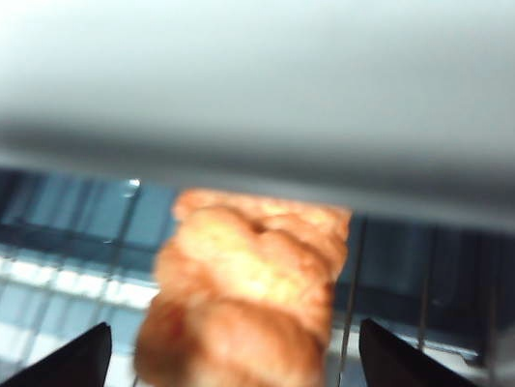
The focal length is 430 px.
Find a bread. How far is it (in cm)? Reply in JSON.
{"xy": [242, 330], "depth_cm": 10.4}
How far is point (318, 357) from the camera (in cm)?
10.7
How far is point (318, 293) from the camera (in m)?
0.11
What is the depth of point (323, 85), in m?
0.08
